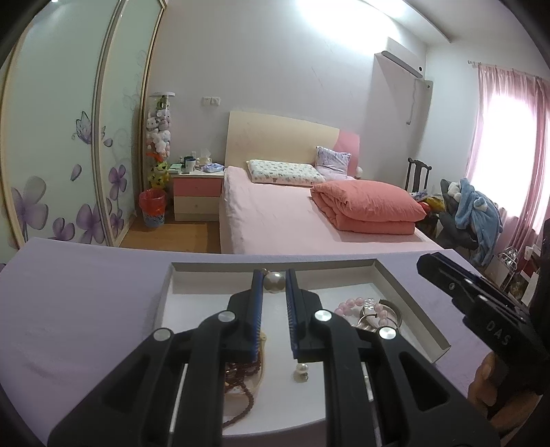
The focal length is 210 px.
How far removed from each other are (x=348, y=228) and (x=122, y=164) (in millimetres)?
1758

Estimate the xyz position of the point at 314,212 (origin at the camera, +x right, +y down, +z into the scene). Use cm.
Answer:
(26.4, -7.9, 135.7)

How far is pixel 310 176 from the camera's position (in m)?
1.80

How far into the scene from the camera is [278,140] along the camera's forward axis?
1982 mm

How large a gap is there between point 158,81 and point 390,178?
3.06 metres

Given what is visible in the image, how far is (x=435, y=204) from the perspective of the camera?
1.78 m

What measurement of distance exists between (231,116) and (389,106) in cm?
199.0

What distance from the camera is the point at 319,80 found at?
182.6 cm

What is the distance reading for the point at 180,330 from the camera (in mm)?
196

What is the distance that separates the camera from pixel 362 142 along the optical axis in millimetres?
2265

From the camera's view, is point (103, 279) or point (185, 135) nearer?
point (103, 279)

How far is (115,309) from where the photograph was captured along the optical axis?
19.1 centimetres

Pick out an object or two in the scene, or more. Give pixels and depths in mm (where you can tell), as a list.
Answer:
- dark red bead string (241, 378)
- large pearl earring (273, 283): 128 mm
- small pearl earring (301, 370): 171 mm
- pink bed (292, 213): 1289 mm
- white tray (409, 303): 248 mm

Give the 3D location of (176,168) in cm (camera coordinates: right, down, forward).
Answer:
(-84.4, -48.4, 165.3)

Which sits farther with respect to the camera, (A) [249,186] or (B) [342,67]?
(B) [342,67]

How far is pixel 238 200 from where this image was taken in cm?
134.6

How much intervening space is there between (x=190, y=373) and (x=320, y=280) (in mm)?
281
